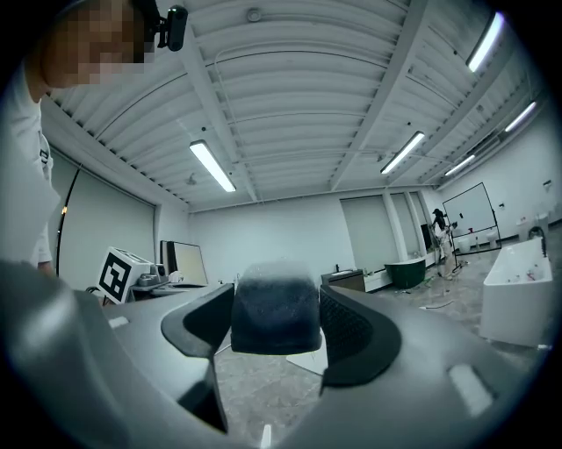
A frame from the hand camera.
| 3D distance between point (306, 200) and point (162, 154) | 10.6 feet |
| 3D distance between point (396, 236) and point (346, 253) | 6.0 feet |
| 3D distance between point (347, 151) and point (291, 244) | 7.6 feet |
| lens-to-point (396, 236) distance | 10.3 feet |
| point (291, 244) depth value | 10.4 feet |
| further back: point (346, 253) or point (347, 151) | point (346, 253) |
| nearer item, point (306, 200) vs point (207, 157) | point (207, 157) |
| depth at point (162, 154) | 5.1 feet |
